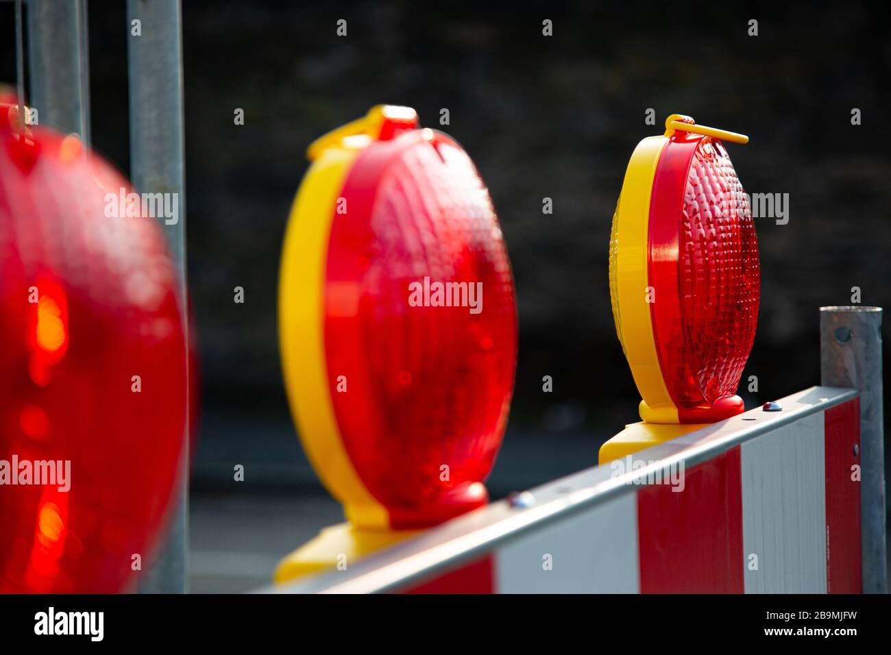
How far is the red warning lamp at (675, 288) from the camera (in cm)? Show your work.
Edge pixels: (685, 115), (683, 424)
Physical size ~ 20.5 cm
Size in pixels = sqrt((685 - 683)**2 + (424 - 115)**2) = 309 px
Focal length ~ 5720 px
Depth = focal length * physical size / size in pixels = 5720 * 20.5 / 309 = 379.5 cm
